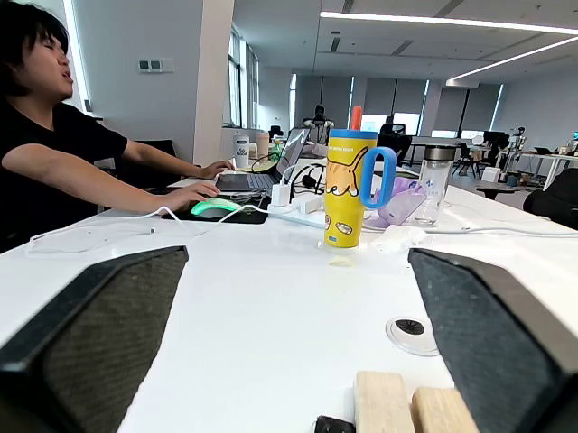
How far does the camera sit from the surface at (293,360)? Roughly is fine. 249 millimetres
How far is the surface at (329,174) located from the surface at (15,96)? Roughly is fine. 848 millimetres
Along the viewing direction, how far away is the surface at (327,237)? Roughly is fine. 522 millimetres
Estimate the camera's range to the surface at (388,407). Roughly is fine. 185 millimetres
Calculate the distance from the surface at (174,383) to the surface at (293,360). Roughly is fine. 100 millimetres
Would you say the surface at (15,96) lies more than 1100 millimetres from where the camera is? (yes/no) No
How far does the surface at (174,383) lie from the point of view of this shot? Roughly is fine. 221 millimetres
How far is the surface at (327,237) to the surface at (452,156)? Roughly is fine. 346 millimetres
